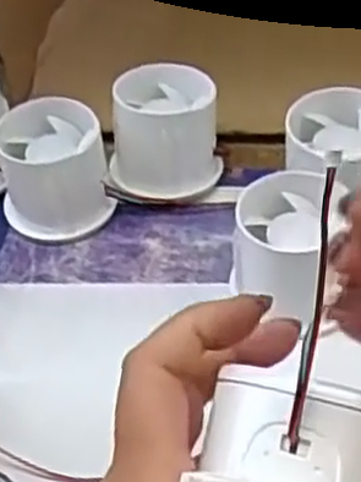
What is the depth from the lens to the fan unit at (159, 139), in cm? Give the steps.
Opposite edges: (165, 62), (165, 200)
Actual size parallel to the image plane: about 7.0 cm
Size in the image = 200 - 62 = 138 px
Focal length: about 870 px
Distance = focal length * actual size / size in the image = 870 * 7.0 / 138 = 44.1 cm
